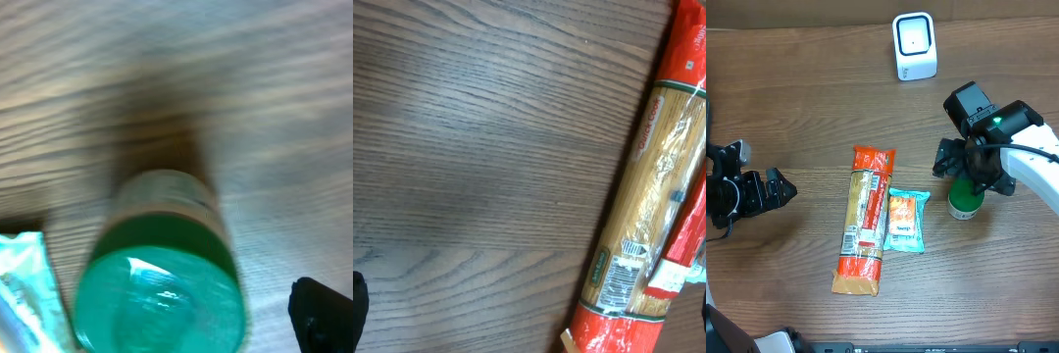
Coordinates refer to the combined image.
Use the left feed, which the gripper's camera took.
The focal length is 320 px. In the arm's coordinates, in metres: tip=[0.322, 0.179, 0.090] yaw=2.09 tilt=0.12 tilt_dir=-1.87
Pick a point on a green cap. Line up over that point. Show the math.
Green cap: at (160, 284)
Going straight down, the gripper lands at: (140, 282)
Error right in the picture ≈ 0.006 m
Error up in the picture ≈ 0.000 m
Picture right, in the arm's axes = (cos(yaw), sin(yaw)) = (cos(2.09), sin(2.09)) = (-0.496, 0.868)
Picture up, in the arm's axes = (-sin(yaw), cos(yaw)) = (-0.868, -0.496)
Move = error right × picture right + error up × picture up = 0.006 × (-0.496, 0.868) + 0.000 × (-0.868, -0.496) = (-0.003, 0.005) m
Goal = tip + move = (0.322, 0.179) + (-0.003, 0.005) = (0.319, 0.184) m
Length of the move = √((-0.003)² + 0.005²) = 0.006 m
Already lined up (within 0.02 m)? 0.006 < 0.02, so yes
